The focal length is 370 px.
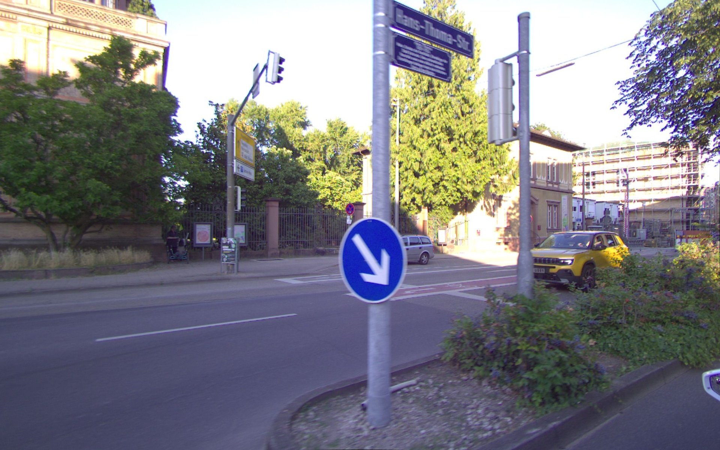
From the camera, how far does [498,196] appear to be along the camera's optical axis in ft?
103

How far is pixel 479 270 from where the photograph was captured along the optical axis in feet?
46.2

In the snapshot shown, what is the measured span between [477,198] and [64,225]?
26.0 meters

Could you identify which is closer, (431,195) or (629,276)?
(629,276)

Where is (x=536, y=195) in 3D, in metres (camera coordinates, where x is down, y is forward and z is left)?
(-2.90, 35.02, -16.49)

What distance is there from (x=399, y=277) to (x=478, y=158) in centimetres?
2376

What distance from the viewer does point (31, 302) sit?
8.18 m

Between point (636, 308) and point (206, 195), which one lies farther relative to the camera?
point (206, 195)

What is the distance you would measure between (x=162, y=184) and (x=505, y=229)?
2695 centimetres

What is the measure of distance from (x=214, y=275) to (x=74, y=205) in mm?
4898

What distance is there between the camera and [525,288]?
3.60 meters

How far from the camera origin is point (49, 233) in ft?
43.0

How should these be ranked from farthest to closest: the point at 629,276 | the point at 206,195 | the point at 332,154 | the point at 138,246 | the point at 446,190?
the point at 332,154 > the point at 446,190 > the point at 206,195 > the point at 138,246 > the point at 629,276

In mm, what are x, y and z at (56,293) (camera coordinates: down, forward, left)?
(1656, 9699, 8044)

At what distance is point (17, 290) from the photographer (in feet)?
31.3

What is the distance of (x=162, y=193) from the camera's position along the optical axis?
14.1 meters

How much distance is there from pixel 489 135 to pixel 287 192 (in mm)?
20030

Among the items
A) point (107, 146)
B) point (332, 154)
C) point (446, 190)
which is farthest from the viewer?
point (332, 154)

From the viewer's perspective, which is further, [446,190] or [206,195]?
[446,190]

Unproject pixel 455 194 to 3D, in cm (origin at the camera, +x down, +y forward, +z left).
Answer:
(-225, 2605, -655)

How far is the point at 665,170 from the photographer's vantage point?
2692 inches

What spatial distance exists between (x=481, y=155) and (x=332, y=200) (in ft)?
52.2

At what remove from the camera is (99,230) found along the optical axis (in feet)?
51.6
